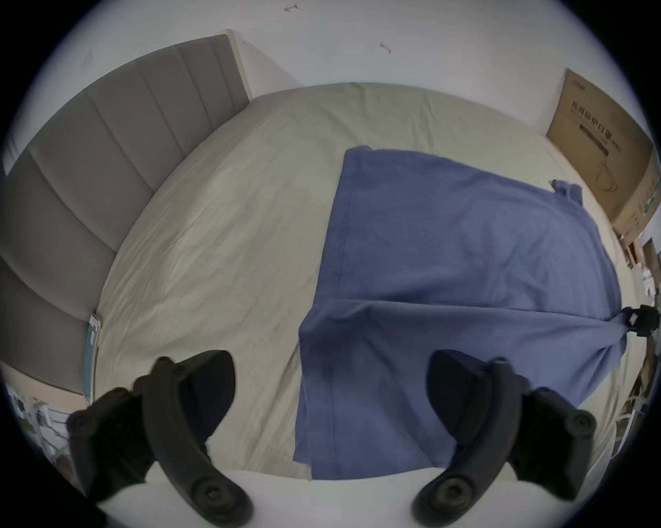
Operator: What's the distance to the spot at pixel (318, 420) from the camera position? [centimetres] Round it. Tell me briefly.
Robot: 11 centimetres from the camera.
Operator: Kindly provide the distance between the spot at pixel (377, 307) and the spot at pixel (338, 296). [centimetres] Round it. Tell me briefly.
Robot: Roughly 3 centimetres.
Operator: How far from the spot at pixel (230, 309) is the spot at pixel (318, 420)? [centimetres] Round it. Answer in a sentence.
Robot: My estimate is 12 centimetres.
